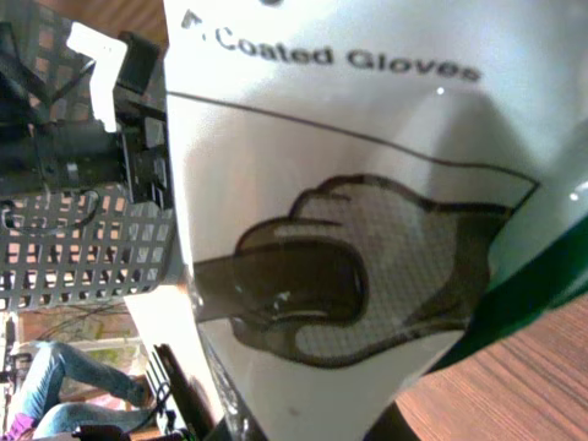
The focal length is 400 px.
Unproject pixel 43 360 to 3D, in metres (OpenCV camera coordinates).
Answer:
(-1.013, 0.568, 1.640)

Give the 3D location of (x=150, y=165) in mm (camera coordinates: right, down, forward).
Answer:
(-119, -45, 334)

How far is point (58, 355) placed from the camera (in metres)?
1.640

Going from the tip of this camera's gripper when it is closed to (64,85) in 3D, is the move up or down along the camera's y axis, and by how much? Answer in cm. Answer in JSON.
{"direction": "up", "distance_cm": 19.9}

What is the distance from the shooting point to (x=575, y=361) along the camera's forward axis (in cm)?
22.9

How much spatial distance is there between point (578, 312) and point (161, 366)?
1.948 ft

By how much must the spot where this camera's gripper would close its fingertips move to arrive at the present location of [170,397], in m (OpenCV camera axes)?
(-0.184, 0.226, 0.496)

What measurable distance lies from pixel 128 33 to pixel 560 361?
0.384 meters

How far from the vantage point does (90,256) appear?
22.16 inches

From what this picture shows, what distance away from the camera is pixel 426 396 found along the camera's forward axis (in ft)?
0.988

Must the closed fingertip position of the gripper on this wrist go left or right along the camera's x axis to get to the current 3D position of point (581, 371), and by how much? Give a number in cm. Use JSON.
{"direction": "right", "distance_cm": 16.6}

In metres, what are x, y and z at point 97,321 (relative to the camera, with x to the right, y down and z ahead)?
(-1.291, 0.665, 2.660)

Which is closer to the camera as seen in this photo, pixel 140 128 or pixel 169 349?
pixel 140 128

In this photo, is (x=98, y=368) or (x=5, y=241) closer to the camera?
(x=5, y=241)

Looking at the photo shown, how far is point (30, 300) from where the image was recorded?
1.730 ft

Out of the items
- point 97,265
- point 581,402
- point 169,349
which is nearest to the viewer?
point 581,402

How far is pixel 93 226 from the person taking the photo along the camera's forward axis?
21.75 inches

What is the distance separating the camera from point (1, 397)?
2011 millimetres

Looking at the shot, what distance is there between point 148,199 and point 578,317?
12.78 inches

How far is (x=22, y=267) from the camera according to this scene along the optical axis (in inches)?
19.98

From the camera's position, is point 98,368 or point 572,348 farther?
point 98,368

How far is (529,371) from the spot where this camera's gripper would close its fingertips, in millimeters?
222

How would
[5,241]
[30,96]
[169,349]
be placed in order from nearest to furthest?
[30,96] → [5,241] → [169,349]

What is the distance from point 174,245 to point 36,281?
18.7 centimetres

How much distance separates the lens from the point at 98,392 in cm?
173.7

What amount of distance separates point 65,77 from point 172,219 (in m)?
0.232

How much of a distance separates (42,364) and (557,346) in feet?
6.211
